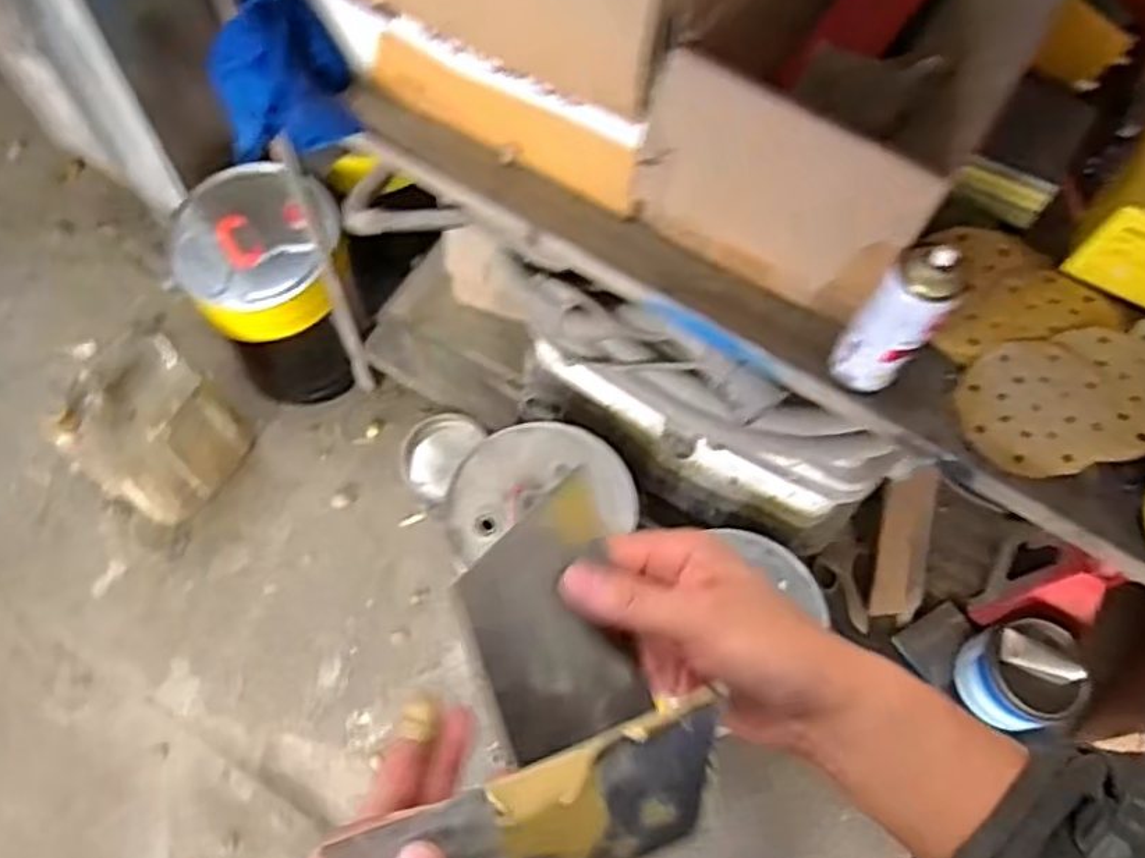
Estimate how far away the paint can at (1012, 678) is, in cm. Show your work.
Edge pixels: (951, 678), (1090, 678)
Physical size ~ 20.0 cm
Apparent size = 1090 - 951 = 139 px
Focal length ~ 860 px
Depth = focal length * physical size / apparent size = 860 * 20.0 / 139 = 123.7 cm
